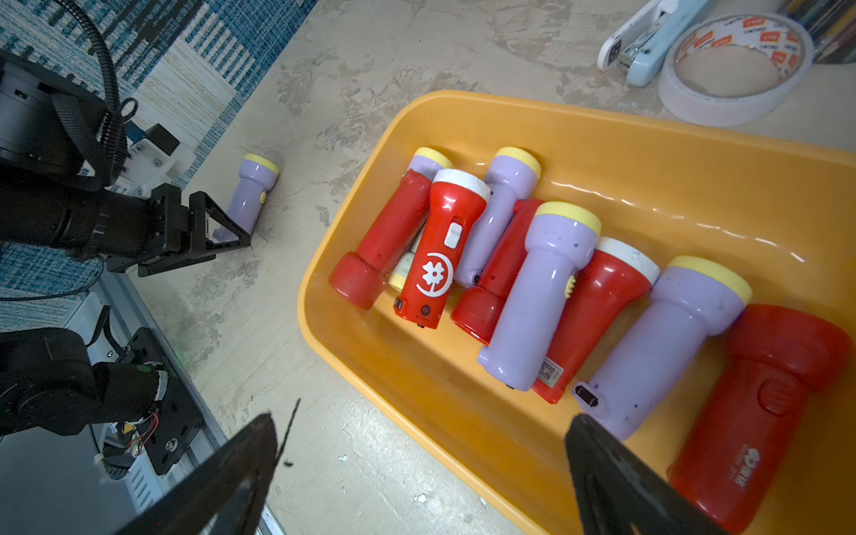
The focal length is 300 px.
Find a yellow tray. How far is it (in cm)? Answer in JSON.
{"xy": [744, 201], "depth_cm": 20.7}
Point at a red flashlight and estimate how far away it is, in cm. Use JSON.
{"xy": [459, 192], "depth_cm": 23.3}
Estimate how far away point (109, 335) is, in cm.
43.9
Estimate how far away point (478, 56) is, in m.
0.382
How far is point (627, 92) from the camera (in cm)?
29.5
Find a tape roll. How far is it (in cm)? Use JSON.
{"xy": [771, 34], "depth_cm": 25.0}
